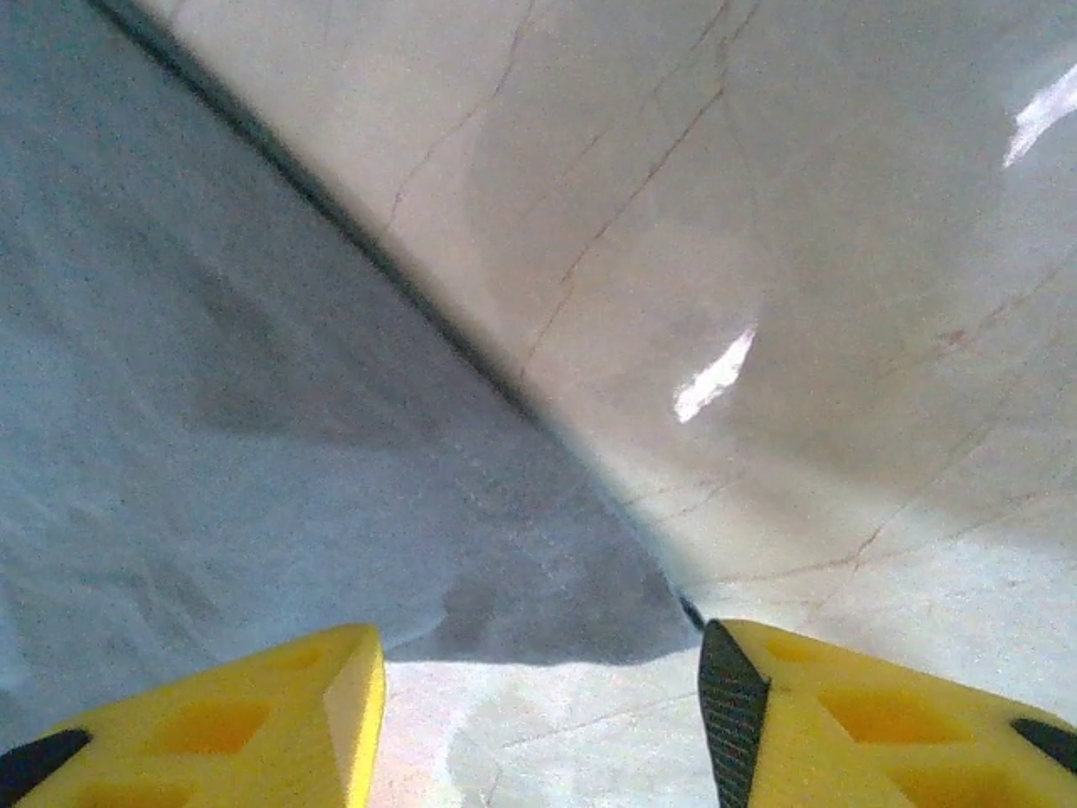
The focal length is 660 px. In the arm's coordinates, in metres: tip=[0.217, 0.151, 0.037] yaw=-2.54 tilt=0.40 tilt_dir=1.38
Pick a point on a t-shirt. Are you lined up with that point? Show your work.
T-shirt: at (253, 389)
Going straight down, the gripper lands at: (587, 501)
Gap right in the image ≈ -0.058 m
Gap up in the image ≈ 0.016 m
Image right, in the arm's axes = (cos(yaw), sin(yaw)) = (cos(-2.54), sin(-2.54)) = (-0.824, -0.566)
Image up, in the arm's axes = (-sin(yaw), cos(yaw)) = (0.566, -0.824)
Move = gap right * image right + gap up * image up = -0.058 * (-0.824, -0.566) + 0.016 * (0.566, -0.824) = (0.057, 0.020) m
Target = tip + move = (0.217, 0.151) + (0.057, 0.020) = (0.274, 0.171) m
Distance to move = sqrt(0.057^2 + 0.020^2) = 0.060 m
Lined up (within 0.02 m)? 0.060 >= 0.02, so no
